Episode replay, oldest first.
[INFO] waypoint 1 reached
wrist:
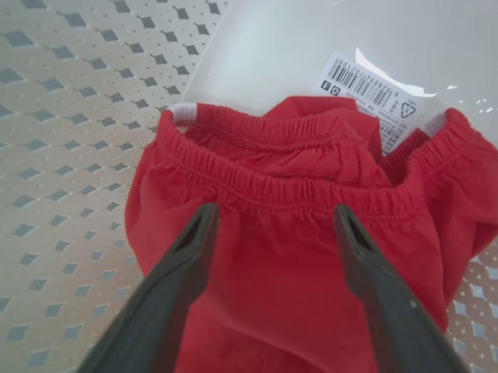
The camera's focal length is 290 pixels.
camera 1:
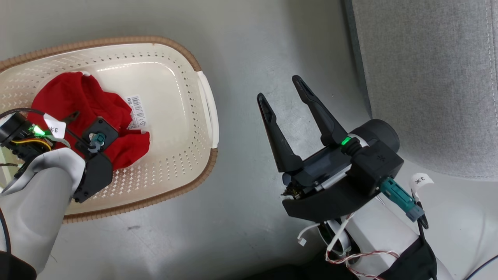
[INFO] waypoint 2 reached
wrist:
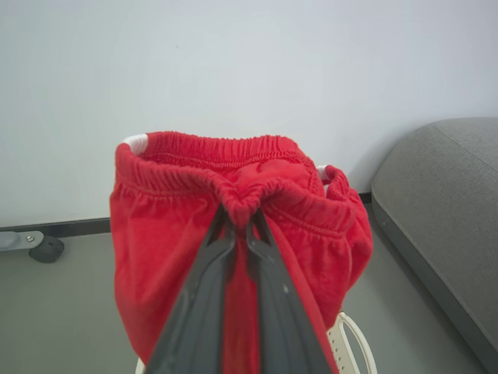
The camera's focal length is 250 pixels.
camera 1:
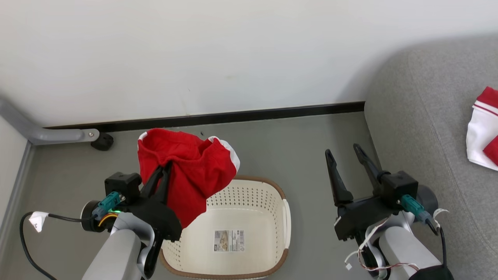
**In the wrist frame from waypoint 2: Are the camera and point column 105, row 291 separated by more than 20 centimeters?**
yes

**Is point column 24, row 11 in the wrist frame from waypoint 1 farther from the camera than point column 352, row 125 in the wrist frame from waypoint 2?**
no

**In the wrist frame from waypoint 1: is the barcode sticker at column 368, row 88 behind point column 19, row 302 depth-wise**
yes

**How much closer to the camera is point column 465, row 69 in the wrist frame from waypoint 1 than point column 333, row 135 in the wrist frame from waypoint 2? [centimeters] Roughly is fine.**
43 centimeters

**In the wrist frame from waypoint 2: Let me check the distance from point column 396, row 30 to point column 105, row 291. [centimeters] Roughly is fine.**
75 centimeters

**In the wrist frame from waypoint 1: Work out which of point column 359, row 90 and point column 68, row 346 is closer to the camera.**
point column 68, row 346

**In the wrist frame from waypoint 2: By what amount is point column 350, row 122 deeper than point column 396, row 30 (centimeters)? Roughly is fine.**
12 centimeters

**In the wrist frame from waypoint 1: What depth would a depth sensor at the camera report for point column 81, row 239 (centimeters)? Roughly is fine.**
16 centimeters

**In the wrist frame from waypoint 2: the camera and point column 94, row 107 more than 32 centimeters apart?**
yes

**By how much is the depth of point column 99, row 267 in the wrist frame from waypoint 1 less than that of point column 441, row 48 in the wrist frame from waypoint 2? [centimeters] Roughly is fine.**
34 centimeters

